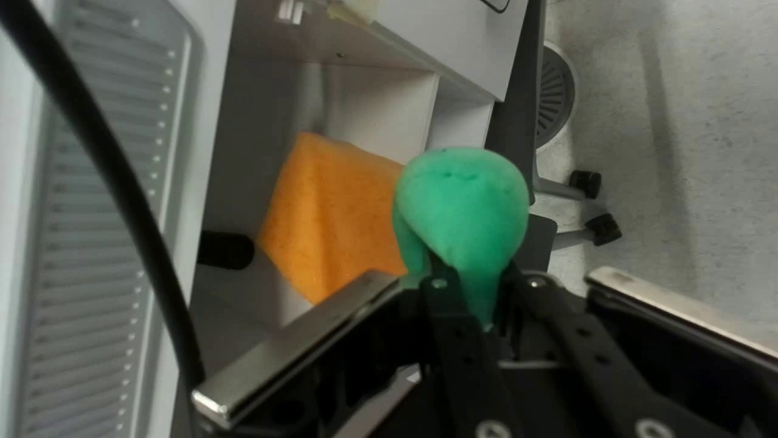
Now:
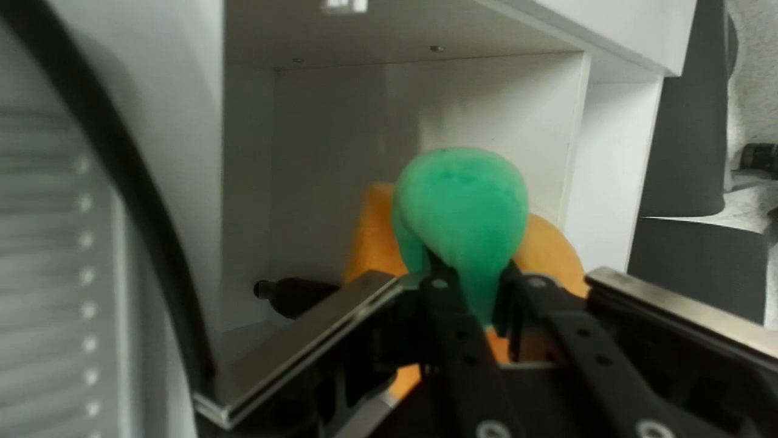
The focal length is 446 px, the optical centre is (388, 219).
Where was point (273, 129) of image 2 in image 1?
hidden
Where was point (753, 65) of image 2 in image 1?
[583, 113]
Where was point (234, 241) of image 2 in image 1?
hidden
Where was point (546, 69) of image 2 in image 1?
[408, 82]
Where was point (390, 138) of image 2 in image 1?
[297, 119]
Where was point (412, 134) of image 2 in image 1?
[314, 118]
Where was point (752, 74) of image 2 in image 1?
[581, 120]
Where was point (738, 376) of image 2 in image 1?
on the gripper
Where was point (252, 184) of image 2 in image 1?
hidden
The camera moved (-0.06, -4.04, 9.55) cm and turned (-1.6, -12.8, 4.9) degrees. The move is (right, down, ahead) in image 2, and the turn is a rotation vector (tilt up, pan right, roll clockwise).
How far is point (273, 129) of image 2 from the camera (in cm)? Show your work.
In image 1: hidden, so can't triangulate
Estimated depth: about 39.0 cm
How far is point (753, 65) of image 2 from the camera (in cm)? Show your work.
In image 1: (583, 113)
Lens distortion: small
Corrected for the turn = (583, 113) rotated by (1.6, 12.8, -4.9) degrees = (707, 61)
Disparity in x = 707 - 753 = -46 px
Pixels from centre = 707 - 388 = 319 px
Depth = (focal length * move right - pixels from centre * move ahead) / disparity = (446 * (-0.06) - 319 * 9.55) / (-46) = (-26.76 - 3046.45) / (-46) = -3073.21 / (-46) = 66.8 cm
